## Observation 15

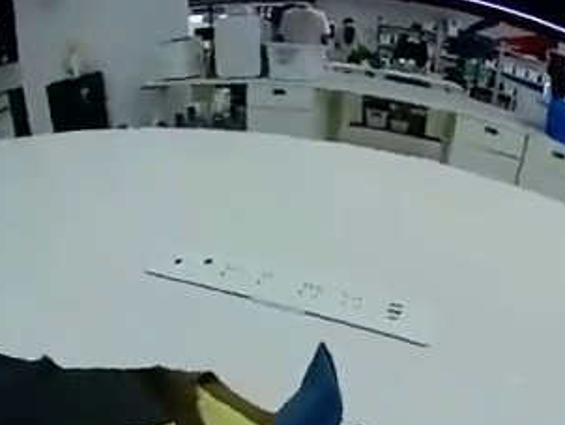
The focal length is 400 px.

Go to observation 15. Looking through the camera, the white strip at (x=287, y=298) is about 37.4 cm away.
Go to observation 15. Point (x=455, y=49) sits 511.4 cm from the camera.
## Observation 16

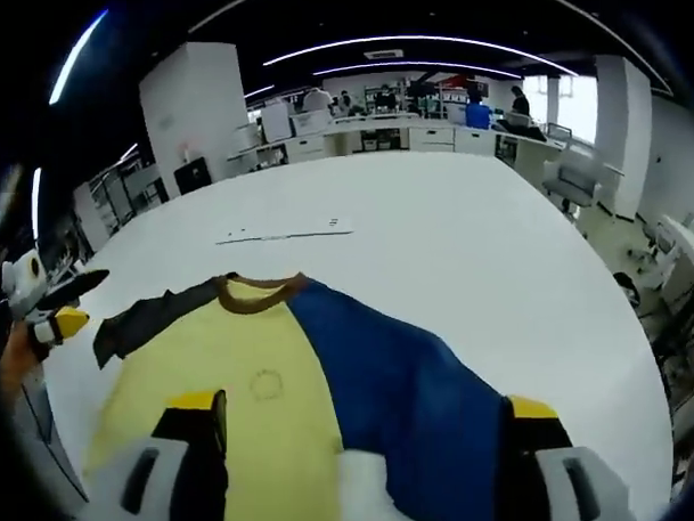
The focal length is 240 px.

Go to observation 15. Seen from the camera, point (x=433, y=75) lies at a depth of 522.1 cm.
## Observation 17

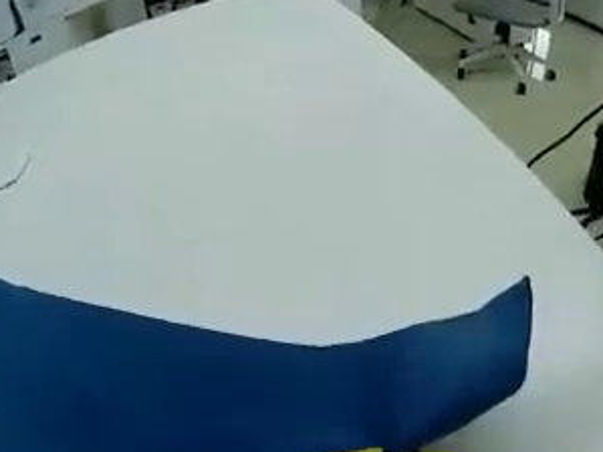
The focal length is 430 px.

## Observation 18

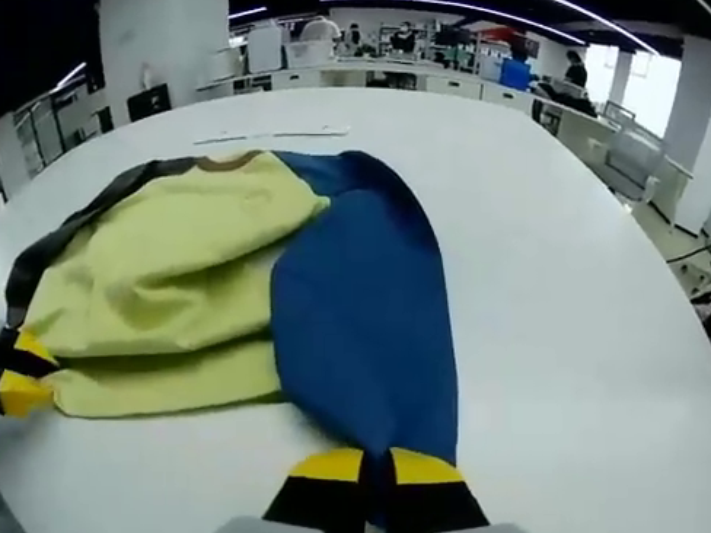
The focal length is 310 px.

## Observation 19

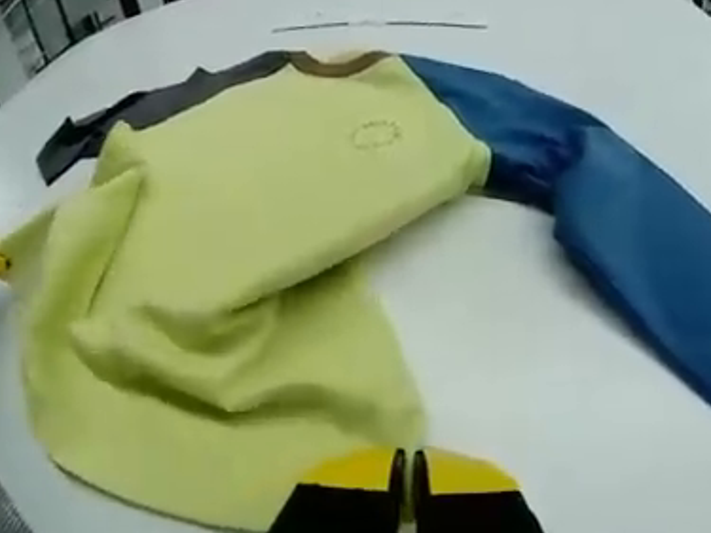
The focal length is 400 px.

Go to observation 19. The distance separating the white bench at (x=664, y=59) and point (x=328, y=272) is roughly 45.2 cm.
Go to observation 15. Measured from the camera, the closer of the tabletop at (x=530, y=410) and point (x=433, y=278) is the tabletop at (x=530, y=410).
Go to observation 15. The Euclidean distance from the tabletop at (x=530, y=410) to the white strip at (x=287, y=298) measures 25.0 cm.
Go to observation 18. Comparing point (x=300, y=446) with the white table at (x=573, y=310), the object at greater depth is the white table at (x=573, y=310).
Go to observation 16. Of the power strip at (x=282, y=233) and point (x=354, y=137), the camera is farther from point (x=354, y=137).
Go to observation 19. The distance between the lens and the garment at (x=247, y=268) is 17.0 cm.
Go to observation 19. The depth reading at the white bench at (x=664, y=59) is 31.0 cm.
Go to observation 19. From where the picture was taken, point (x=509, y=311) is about 16.2 cm away.
